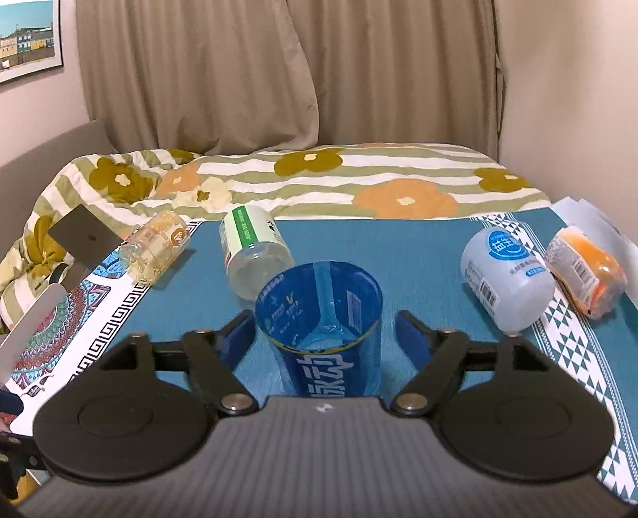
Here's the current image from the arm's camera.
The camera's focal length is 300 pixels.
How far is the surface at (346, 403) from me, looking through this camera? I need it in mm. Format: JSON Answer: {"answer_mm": 57}
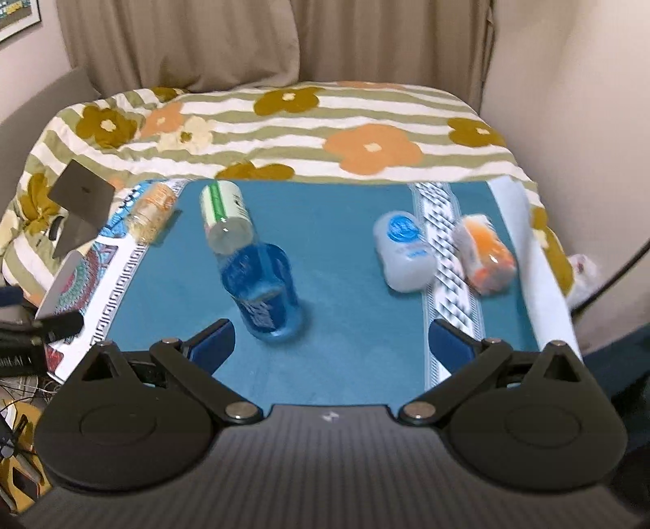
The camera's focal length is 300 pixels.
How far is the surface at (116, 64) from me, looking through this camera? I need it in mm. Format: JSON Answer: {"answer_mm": 1110}
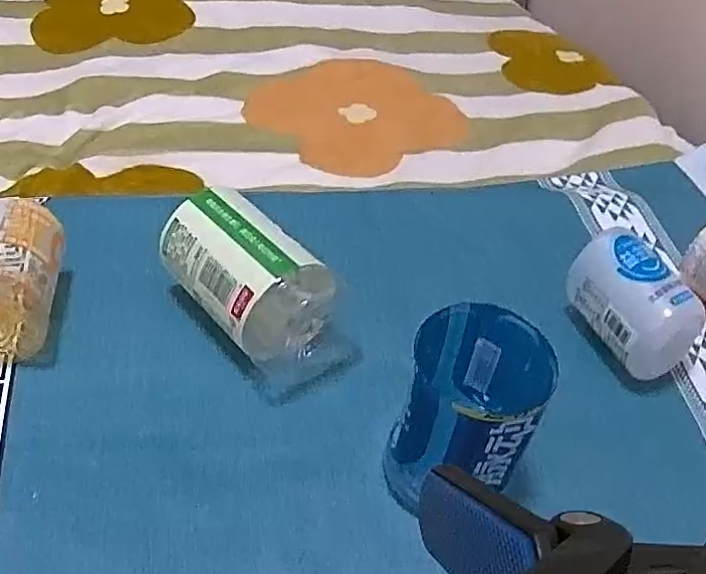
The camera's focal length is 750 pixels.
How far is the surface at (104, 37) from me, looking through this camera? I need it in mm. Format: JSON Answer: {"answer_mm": 1052}
